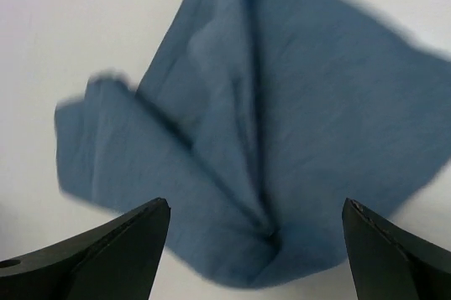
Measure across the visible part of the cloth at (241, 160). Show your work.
Actual span ≈ 21.9 cm
Edge pixels: (181, 258), (341, 1)
Apparent span = √((341 − 181)² + (258 − 1)²) = 303 px
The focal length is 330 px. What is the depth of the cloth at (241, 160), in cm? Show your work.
Depth = focal length × actual span / apparent span = 330 × 21.9 / 303 = 23.9 cm
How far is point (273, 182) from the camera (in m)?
0.25
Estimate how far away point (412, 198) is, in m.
0.23
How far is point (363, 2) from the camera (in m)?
0.23
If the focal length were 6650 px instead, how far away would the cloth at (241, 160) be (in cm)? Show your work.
Depth = focal length × actual span / apparent span = 6650 × 21.9 / 303 = 480.6 cm
